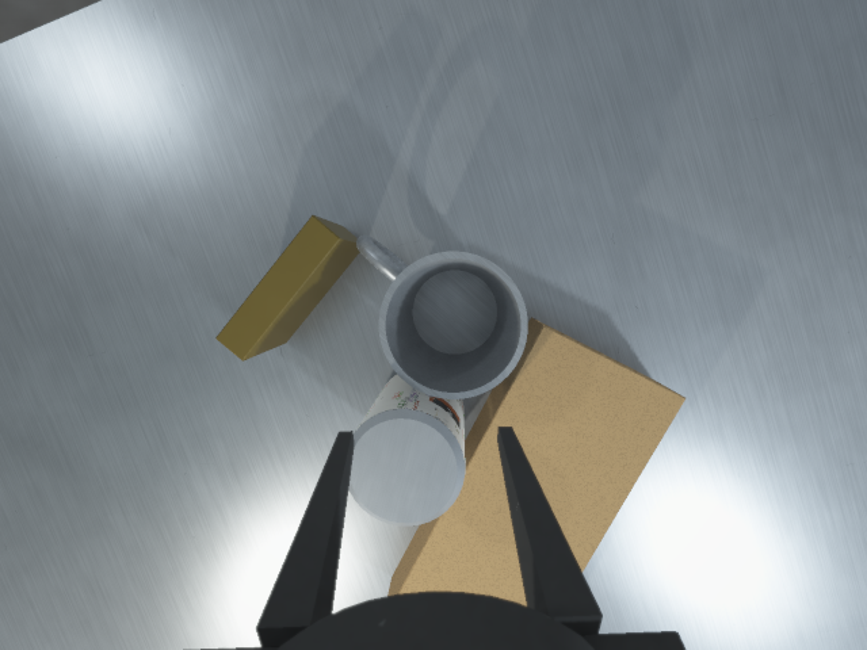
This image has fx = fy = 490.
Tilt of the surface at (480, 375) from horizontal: 86°
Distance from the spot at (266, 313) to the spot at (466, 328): 0.143 m
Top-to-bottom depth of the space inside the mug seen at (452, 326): 0.091 m
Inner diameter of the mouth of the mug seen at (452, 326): 0.076 m
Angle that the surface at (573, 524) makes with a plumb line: 90°
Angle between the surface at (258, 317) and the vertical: 90°
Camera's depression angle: 83°
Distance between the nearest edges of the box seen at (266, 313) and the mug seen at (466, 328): 0.006 m
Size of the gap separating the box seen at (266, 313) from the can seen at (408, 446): 0.080 m
